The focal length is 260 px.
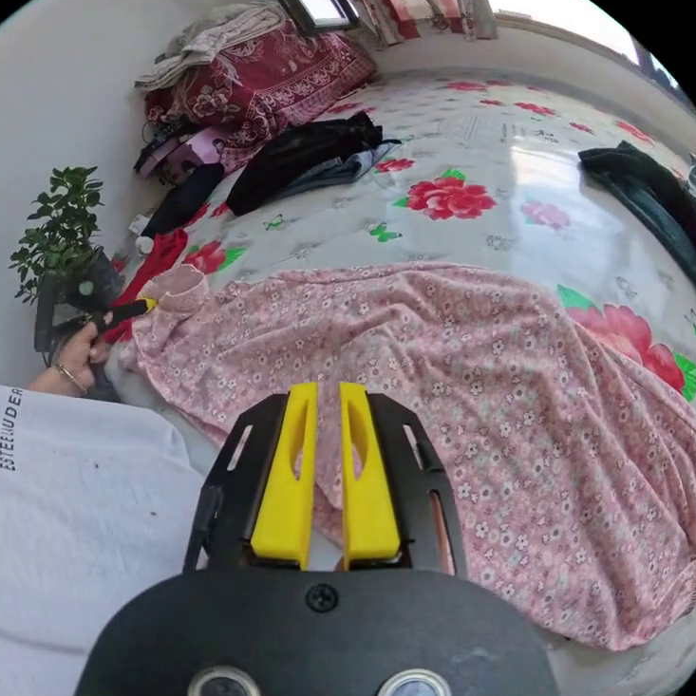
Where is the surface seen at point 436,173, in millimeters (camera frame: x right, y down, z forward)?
(167, -321, 427)

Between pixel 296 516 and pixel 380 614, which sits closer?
pixel 380 614

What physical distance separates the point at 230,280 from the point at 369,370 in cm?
32.3

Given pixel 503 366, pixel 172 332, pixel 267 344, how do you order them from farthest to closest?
pixel 172 332, pixel 267 344, pixel 503 366

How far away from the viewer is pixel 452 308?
0.261m

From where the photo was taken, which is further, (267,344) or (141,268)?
(141,268)

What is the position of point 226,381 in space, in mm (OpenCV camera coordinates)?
(-150, 38, 303)

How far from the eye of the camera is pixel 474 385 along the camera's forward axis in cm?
22.2

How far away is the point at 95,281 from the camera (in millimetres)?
500

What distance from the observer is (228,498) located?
6.0 centimetres

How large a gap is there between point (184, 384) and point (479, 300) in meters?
0.385

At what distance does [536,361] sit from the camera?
209 millimetres

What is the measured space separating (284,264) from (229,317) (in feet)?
0.399

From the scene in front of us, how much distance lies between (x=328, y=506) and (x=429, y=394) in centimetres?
13.4

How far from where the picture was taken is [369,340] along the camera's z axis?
26.0 cm

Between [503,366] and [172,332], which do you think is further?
[172,332]

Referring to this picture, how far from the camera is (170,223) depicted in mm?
689

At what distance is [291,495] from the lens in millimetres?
64

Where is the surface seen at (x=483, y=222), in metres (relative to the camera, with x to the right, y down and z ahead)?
(0.193, -0.180, 0.336)

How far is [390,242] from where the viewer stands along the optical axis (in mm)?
361

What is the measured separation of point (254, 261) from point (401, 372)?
33.3 centimetres

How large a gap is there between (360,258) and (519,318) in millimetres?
215

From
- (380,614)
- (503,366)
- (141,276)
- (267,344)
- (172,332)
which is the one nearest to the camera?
(380,614)
